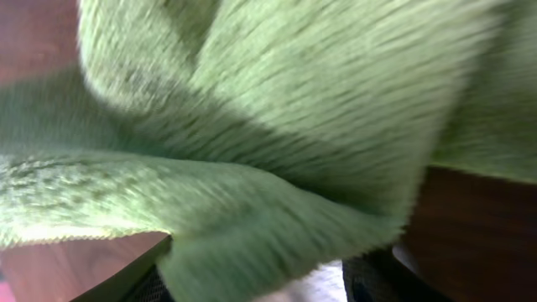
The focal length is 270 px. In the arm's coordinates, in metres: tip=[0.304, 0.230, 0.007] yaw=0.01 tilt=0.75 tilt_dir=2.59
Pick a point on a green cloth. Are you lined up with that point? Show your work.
Green cloth: pixel (254, 130)
Spot straight below the gripper: (298, 232)
Offset right in the image ≈ -0.010 m
Offset up in the image ≈ 0.041 m
Image right, in the arm's axes = (cos(yaw), sin(yaw)) = (cos(0.01), sin(0.01)) = (1.000, 0.010)
Image up, in the arm's axes = (-sin(yaw), cos(yaw)) = (-0.010, 1.000)
Move = offset right · image right + offset up · image up = -0.010 · (1.000, 0.010) + 0.041 · (-0.010, 1.000) = (-0.010, 0.041) m
New position = tip + move = (0.304, 0.230) + (-0.010, 0.041) = (0.294, 0.271) m
Distance to move = √((-0.010)² + 0.041²) = 0.042 m
Lined up (within 0.02 m)? 0.042 ≥ 0.02, so no
